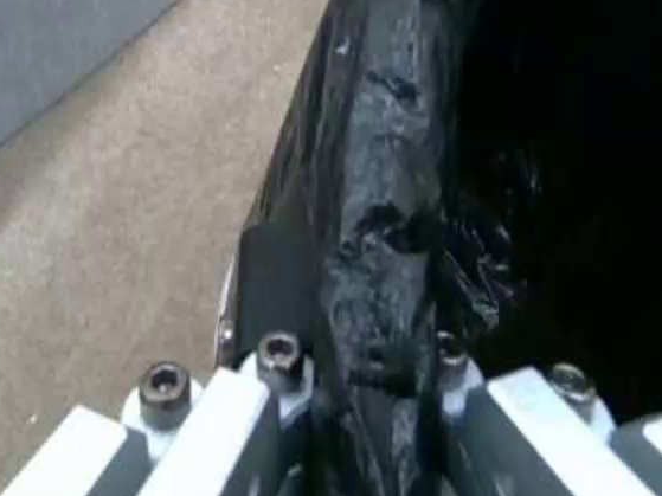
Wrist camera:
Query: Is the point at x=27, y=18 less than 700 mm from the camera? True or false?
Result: True.
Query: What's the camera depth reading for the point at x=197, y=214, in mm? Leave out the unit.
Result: 517
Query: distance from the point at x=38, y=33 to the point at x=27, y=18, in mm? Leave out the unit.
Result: 17
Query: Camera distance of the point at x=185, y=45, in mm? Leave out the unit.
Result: 589
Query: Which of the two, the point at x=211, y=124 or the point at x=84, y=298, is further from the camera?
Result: point at x=211, y=124
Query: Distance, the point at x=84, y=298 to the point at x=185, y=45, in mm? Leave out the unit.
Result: 234
